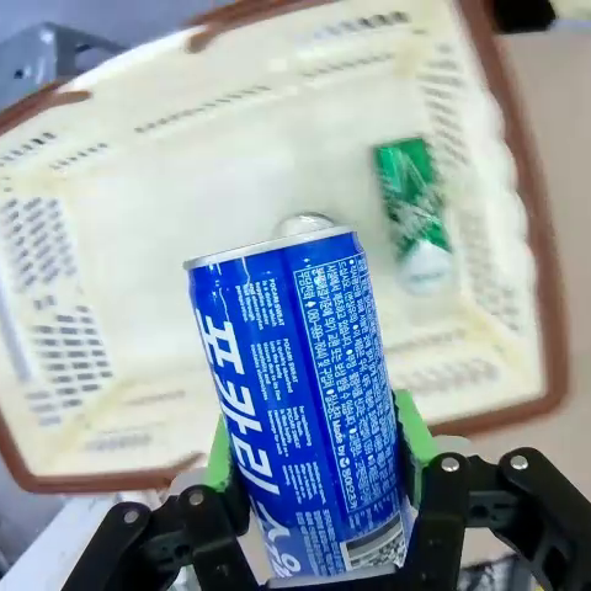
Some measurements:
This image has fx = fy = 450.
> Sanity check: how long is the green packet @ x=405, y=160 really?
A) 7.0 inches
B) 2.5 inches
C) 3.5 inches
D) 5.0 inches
D)
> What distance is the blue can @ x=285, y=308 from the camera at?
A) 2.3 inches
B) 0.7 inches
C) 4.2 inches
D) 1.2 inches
C)
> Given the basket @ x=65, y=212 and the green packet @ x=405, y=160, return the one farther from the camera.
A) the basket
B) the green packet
A)
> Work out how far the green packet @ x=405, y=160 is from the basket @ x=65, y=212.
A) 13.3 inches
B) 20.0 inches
A)
